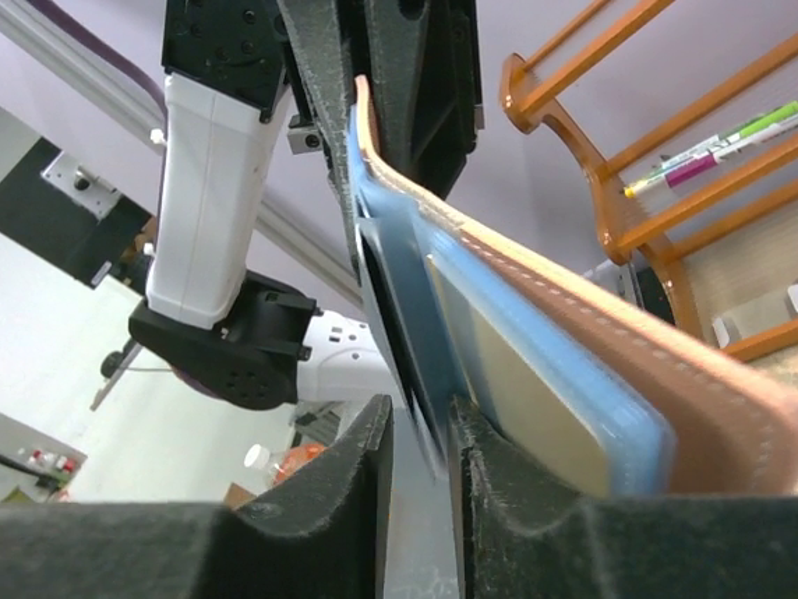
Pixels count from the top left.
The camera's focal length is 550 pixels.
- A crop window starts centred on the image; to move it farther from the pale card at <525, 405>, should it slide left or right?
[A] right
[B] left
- B
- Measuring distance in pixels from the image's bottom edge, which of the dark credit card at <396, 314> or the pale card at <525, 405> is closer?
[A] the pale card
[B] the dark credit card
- A
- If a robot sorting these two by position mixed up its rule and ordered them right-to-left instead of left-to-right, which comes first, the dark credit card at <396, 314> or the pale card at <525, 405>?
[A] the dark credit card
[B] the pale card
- B
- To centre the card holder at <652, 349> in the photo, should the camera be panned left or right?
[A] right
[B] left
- A
